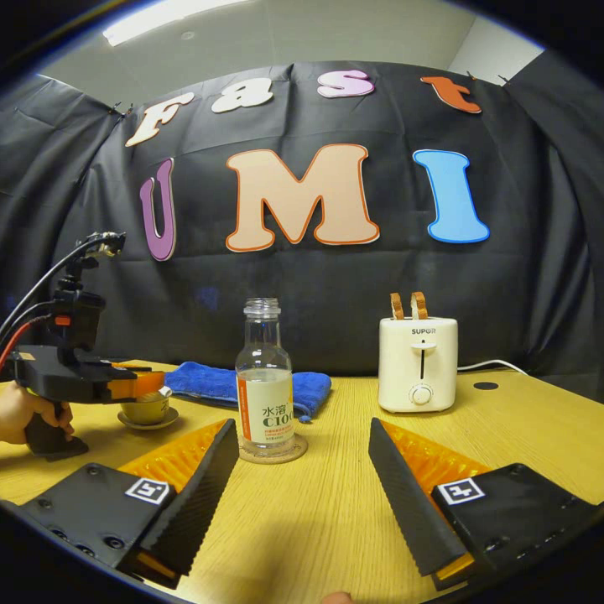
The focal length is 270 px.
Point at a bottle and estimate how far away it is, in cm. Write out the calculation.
Pixel: (262, 363)
Endpoints: (236, 379), (291, 376)
Size in the image = sqrt((291 - 236)^2 + (379 - 376)^2) = 55 px
True size: about 6.1 cm
Depth = focal length * true size / size in the image = 270 * 6.1 / 55 = 29.9 cm
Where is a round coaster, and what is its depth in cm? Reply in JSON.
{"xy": [299, 447], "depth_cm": 30.8}
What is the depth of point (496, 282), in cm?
55.0
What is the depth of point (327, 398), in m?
0.522
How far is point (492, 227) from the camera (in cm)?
54.3
